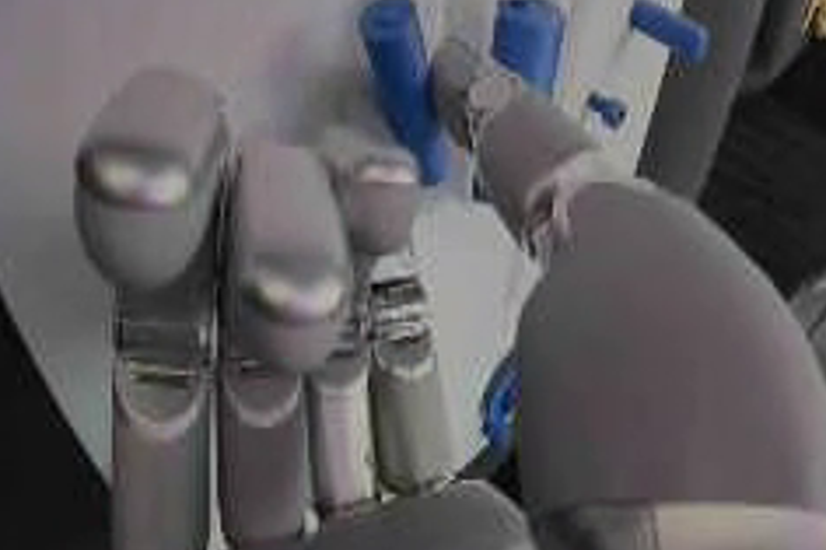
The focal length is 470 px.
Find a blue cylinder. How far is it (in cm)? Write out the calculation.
Location: (526, 26)
Endpoints: (495, 37), (561, 48)
Size in pixels = √((561 - 495)² + (48 - 37)²) = 67 px
True size ≈ 2.0 cm
Distance = focal length × true size / size in pixels = 470 × 2.0 / 67 = 14.0 cm
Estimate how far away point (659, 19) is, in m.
0.21
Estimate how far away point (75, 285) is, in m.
0.10
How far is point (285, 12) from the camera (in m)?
0.11
